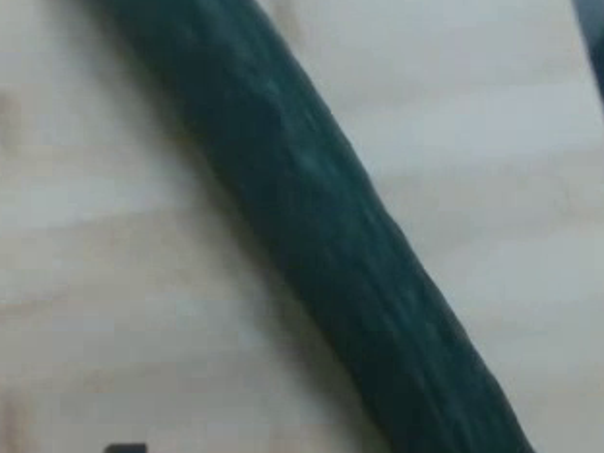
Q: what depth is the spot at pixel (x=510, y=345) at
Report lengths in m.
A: From the lens, the spot at pixel (x=510, y=345) is about 0.35 metres away.
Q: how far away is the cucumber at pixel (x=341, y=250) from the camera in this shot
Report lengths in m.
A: The z-distance from the camera to the cucumber at pixel (x=341, y=250) is 0.33 metres.
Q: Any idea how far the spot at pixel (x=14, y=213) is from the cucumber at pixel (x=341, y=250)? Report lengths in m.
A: The direct distance between the spot at pixel (x=14, y=213) and the cucumber at pixel (x=341, y=250) works out to 0.10 metres.
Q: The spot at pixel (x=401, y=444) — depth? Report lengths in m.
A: The depth of the spot at pixel (x=401, y=444) is 0.32 metres.
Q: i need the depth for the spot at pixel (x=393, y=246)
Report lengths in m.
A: The spot at pixel (x=393, y=246) lies at roughly 0.33 metres from the camera.
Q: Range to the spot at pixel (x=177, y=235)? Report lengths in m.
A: The z-distance from the camera to the spot at pixel (x=177, y=235) is 0.35 metres.
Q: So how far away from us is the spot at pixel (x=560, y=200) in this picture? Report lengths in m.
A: The distance from the camera to the spot at pixel (x=560, y=200) comes out to 0.37 metres.
